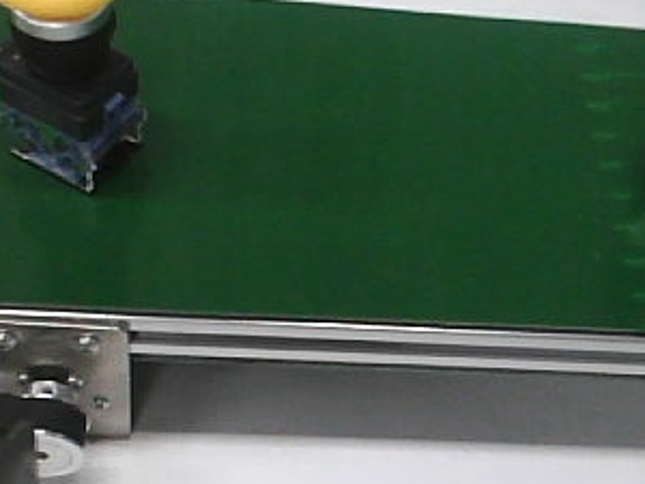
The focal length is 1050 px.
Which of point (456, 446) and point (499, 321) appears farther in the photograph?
point (456, 446)

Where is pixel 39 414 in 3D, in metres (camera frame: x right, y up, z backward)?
(-0.083, -0.051, -0.315)

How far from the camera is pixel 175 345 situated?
323 millimetres

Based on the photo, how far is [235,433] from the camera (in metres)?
0.370

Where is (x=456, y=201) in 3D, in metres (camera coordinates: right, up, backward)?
(0.045, 0.014, -0.355)

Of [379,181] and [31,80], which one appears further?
[379,181]

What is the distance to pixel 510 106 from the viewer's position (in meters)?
0.386

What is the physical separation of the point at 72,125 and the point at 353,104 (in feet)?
0.348

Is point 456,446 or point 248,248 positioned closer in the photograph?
point 248,248

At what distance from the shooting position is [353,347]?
32.5 cm

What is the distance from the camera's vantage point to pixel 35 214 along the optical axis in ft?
1.093

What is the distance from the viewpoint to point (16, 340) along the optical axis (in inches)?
12.46

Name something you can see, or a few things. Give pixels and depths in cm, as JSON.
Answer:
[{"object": "belt", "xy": [377, 168], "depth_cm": 36.0}, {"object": "yellow button", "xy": [61, 50], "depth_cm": 30.2}]

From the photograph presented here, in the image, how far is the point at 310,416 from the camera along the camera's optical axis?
1.239 feet

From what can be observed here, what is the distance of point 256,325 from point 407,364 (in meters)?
0.051

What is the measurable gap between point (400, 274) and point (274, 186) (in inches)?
2.09

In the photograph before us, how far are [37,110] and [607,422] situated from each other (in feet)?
0.750

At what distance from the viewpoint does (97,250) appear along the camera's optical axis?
32.7cm
